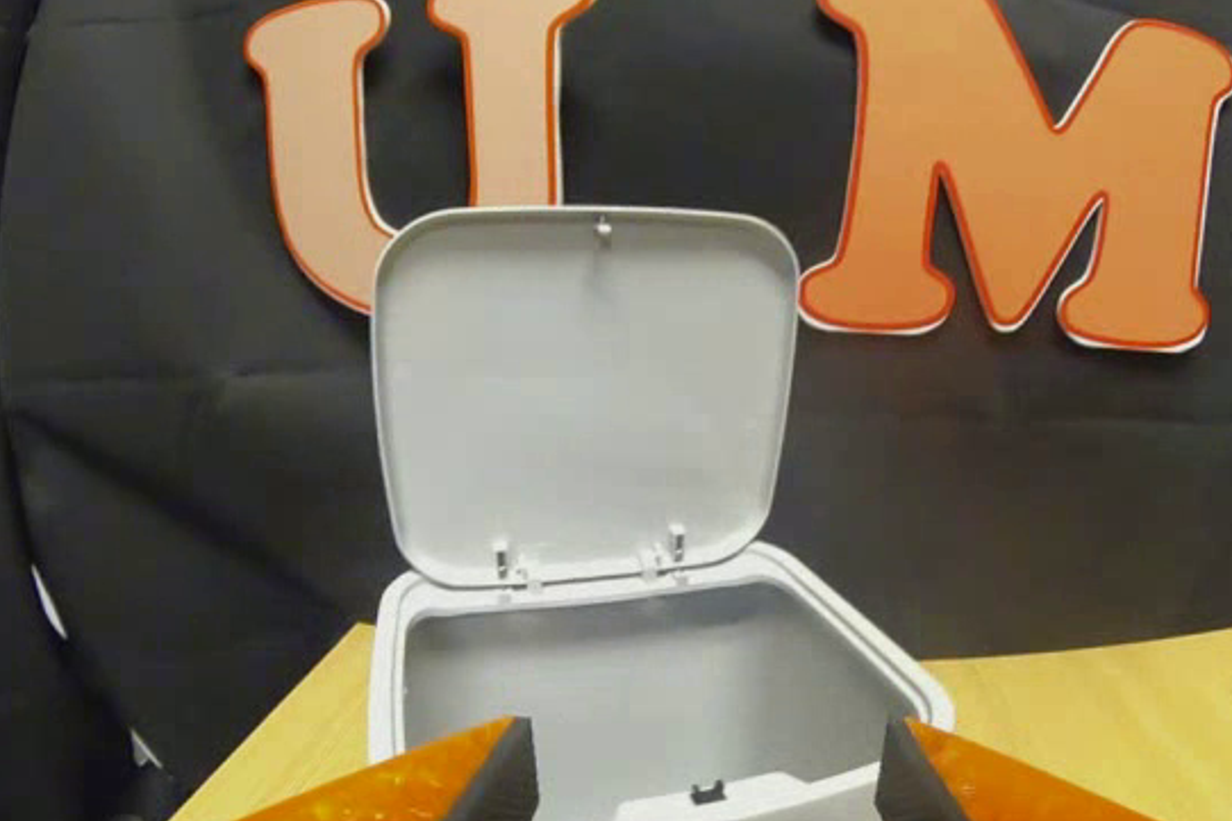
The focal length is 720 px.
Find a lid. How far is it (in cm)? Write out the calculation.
Pixel: (576, 324)
Edge pixels: (376, 396), (787, 396)
Size in the image = 787 - 376 = 411 px
Actual size ~ 20.5 cm
Depth = focal length * actual size / size in the image = 720 * 20.5 / 411 = 35.9 cm
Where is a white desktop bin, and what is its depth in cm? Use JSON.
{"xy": [596, 608], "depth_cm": 38.0}
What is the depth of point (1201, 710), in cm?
55.6
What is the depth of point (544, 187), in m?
0.49
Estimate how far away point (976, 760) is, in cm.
11.6
